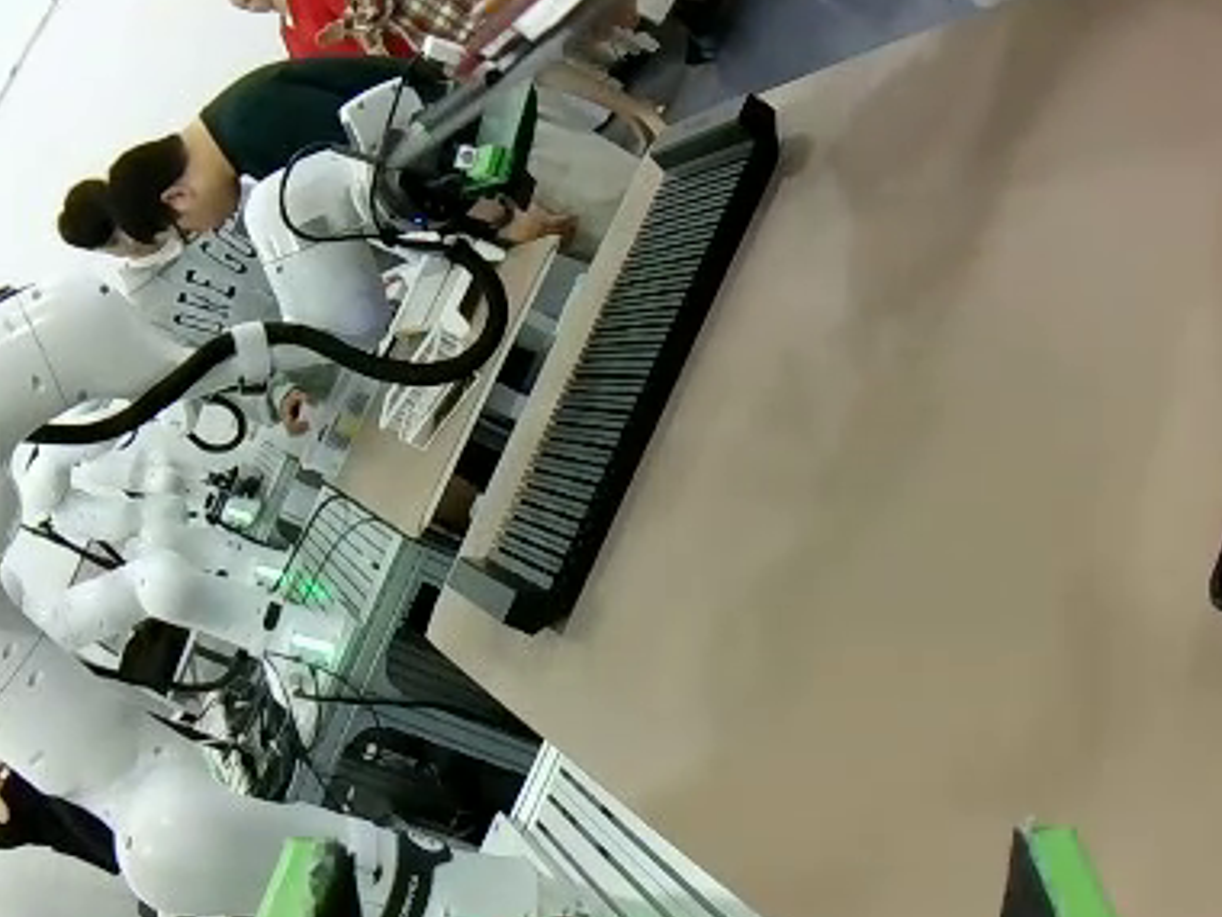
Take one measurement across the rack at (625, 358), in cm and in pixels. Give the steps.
True size ≈ 47.3 cm
Edge pixels: (501, 618), (746, 100)
Size in pixels = √((746 - 501)² + (618 - 100)²) = 573 px
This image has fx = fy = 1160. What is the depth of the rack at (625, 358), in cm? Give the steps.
Distance = focal length × true size / size in pixels = 1160 × 47.3 / 573 = 95.8 cm
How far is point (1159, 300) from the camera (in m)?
0.50
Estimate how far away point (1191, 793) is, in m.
0.38
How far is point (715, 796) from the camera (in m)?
0.65
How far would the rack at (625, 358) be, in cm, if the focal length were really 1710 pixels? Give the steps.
Distance = focal length × true size / size in pixels = 1710 × 47.3 / 573 = 141.2 cm
